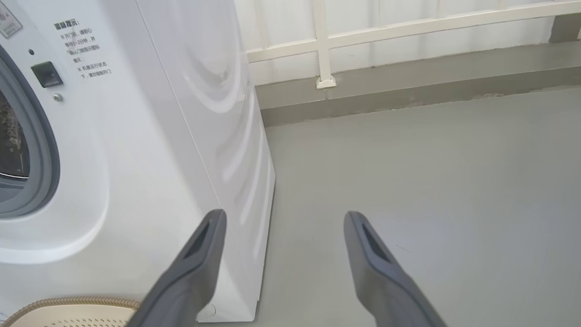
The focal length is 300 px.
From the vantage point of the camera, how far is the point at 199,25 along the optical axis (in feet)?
1.221

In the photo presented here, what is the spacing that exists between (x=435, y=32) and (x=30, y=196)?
1.101 m

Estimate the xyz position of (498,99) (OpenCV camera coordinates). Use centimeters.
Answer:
(63.7, -19.5, 94.1)

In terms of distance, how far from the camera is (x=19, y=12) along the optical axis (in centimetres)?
22.8

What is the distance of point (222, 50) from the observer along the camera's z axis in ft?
1.506

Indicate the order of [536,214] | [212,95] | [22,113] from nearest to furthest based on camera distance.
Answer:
[22,113]
[212,95]
[536,214]

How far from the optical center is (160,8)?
0.283 meters

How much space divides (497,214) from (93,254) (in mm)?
704

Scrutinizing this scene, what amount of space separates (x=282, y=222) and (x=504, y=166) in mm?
526

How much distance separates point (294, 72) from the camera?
3.676 ft

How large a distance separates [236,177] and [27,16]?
0.308 m

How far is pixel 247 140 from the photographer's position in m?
0.555

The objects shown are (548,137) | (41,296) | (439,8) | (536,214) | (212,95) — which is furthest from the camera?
(439,8)

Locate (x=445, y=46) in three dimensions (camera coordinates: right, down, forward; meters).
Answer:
(0.554, -0.420, 1.098)

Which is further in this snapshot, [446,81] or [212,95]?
[446,81]

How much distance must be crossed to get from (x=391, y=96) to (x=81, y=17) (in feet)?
3.002

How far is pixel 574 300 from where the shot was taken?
0.442 meters

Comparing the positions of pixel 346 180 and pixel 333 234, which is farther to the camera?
pixel 346 180

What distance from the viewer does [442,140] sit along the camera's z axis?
83.2 centimetres

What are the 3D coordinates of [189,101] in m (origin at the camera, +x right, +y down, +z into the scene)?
(-0.112, -0.069, 0.330)

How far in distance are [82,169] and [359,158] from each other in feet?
2.168

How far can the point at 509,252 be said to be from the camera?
52.7 centimetres
